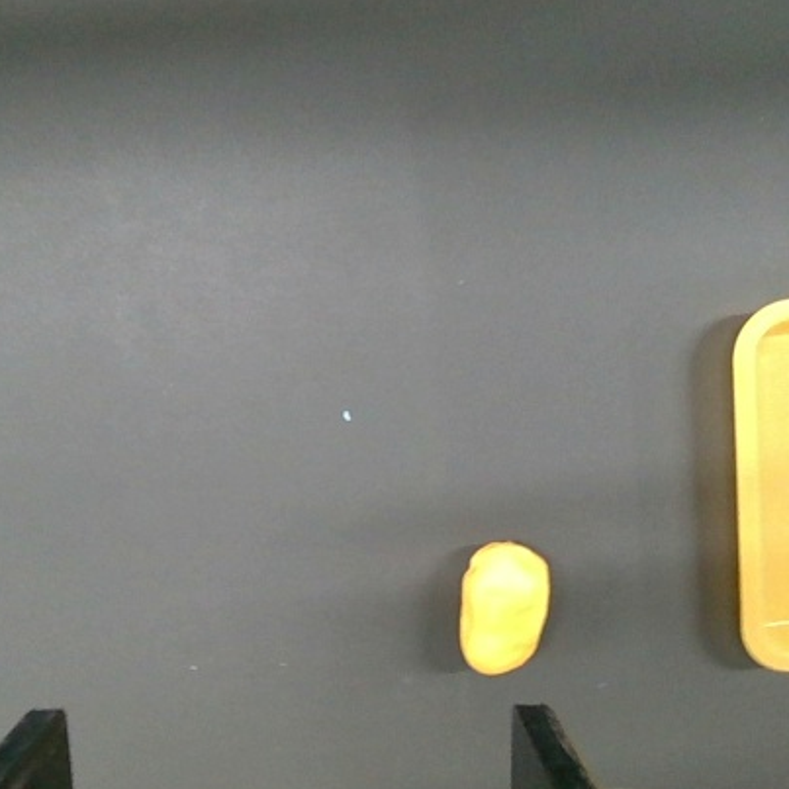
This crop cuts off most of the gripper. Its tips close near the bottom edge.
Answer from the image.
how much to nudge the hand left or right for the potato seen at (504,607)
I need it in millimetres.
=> Right: 119 mm
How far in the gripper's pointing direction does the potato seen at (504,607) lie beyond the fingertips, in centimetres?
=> Roughly 34.2 cm
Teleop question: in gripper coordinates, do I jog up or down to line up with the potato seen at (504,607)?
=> Down
